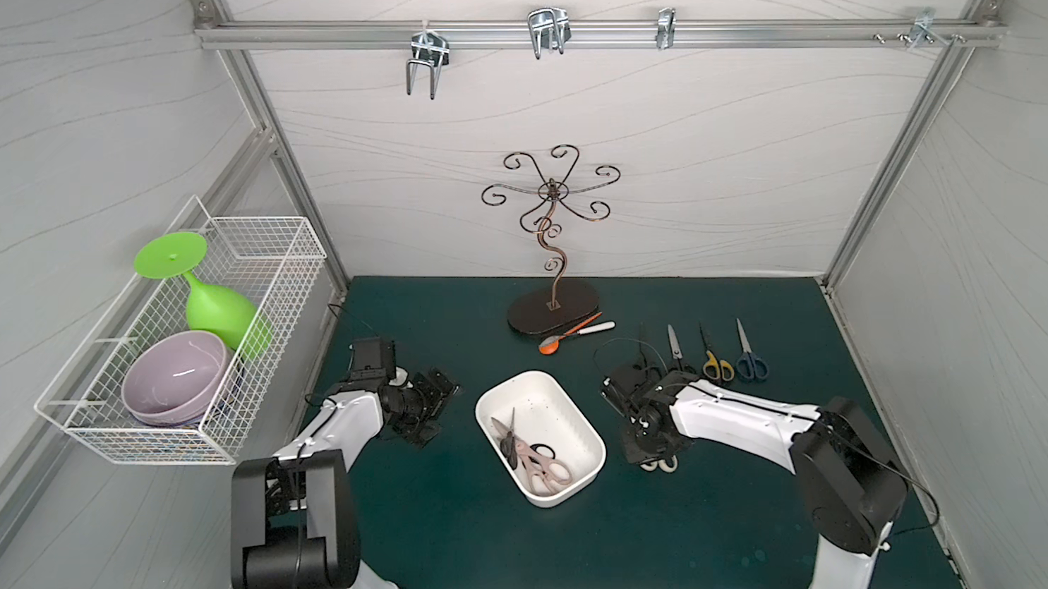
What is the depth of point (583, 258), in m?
1.230
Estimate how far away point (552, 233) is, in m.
1.015
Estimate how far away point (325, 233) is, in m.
1.138
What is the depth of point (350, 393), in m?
0.658
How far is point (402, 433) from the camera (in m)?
0.849
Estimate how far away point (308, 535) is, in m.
0.457
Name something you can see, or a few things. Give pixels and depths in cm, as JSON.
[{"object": "yellow handled scissors", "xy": [715, 369], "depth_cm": 107.6}, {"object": "blue handled scissors", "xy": [749, 365], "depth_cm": 107.4}, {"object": "lilac bowl", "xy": [173, 376], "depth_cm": 62.8}, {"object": "white wire basket", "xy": [181, 361], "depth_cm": 62.4}, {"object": "orange spoon", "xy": [548, 345], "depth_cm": 111.2}, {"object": "bronze jewelry tree stand", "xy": [560, 307], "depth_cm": 116.5}]
